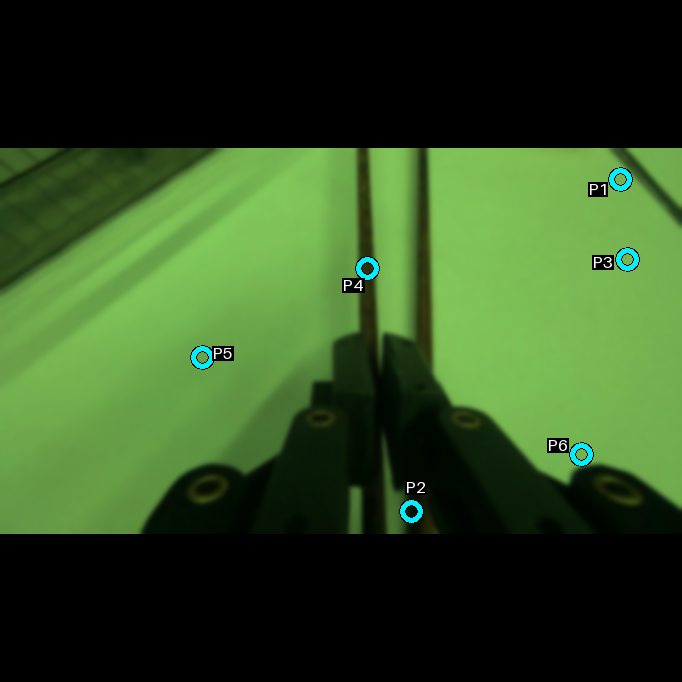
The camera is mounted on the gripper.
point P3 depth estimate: 16 centimetres
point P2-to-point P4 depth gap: 5 centimetres
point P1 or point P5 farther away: Point P1
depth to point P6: 12 centimetres
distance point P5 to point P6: 14 centimetres
